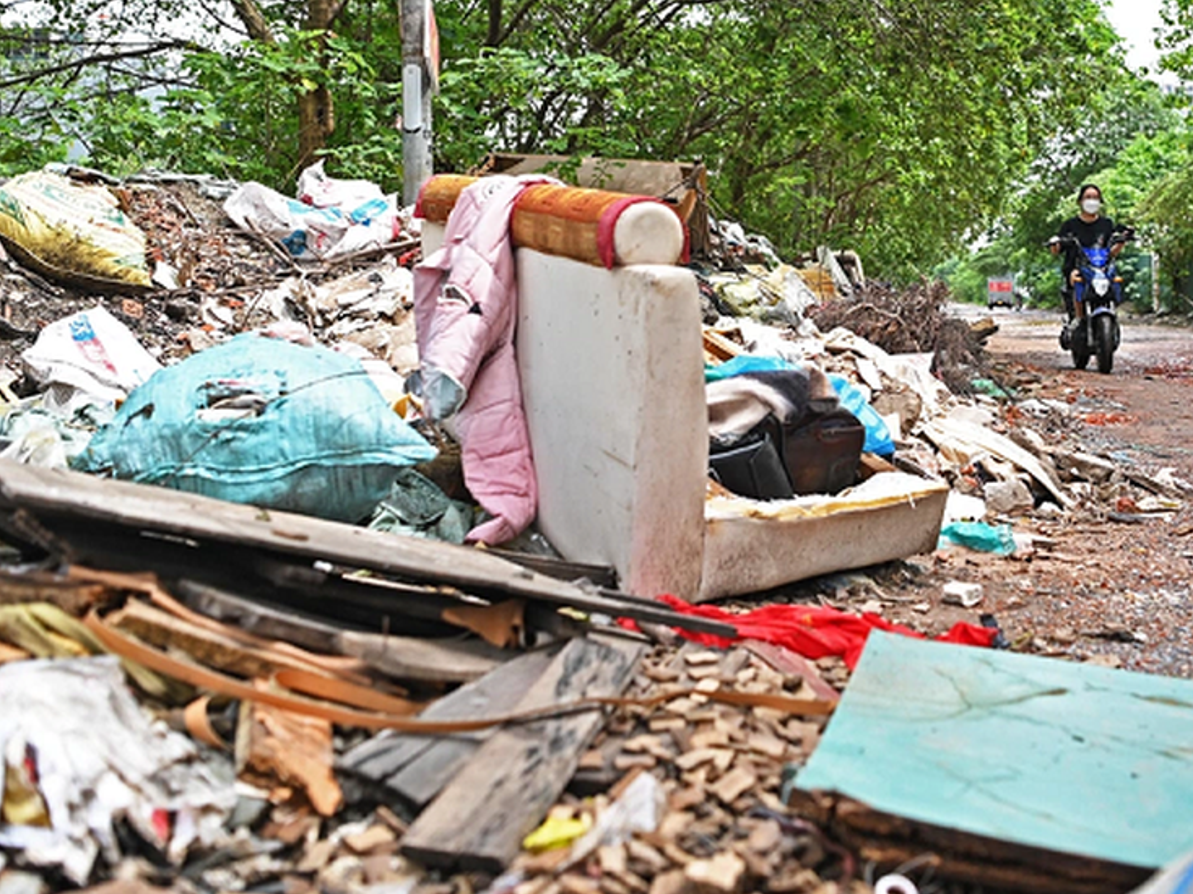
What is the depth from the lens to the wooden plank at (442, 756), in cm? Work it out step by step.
Edge pixels: (340, 773), (557, 649)
Physical size parallel to the image plane ≈ 40.6 cm
Apparent size = √((557 − 340)² + (773 − 649)²) = 250 px
Focal length ≈ 1270 px
Depth = focal length × physical size ÷ apparent size = 1270 × 40.6 ÷ 250 = 206.2 cm
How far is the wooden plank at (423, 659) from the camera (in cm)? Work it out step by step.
Edge pixels: (336, 643), (512, 656)
Physical size parallel to the image plane ≈ 32.5 cm
Apparent size = √((512 − 336)² + (656 − 643)²) = 176 px
Depth = focal length × physical size ÷ apparent size = 1270 × 32.5 ÷ 176 = 234.5 cm
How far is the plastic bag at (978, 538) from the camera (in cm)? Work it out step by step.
Edge pixels: (940, 534), (1016, 544)
Physical size parallel to the image plane ≈ 26.5 cm
Apparent size = √((1016 − 940)² + (544 − 534)²) = 77 px
Depth = focal length × physical size ÷ apparent size = 1270 × 26.5 ÷ 77 = 437.1 cm
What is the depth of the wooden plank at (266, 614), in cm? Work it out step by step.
Edge pixels: (170, 590), (338, 638)
Physical size parallel to the image plane ≈ 31.8 cm
Apparent size = √((338 − 170)² + (638 − 590)²) = 175 px
Depth = focal length × physical size ÷ apparent size = 1270 × 31.8 ÷ 175 = 230.8 cm
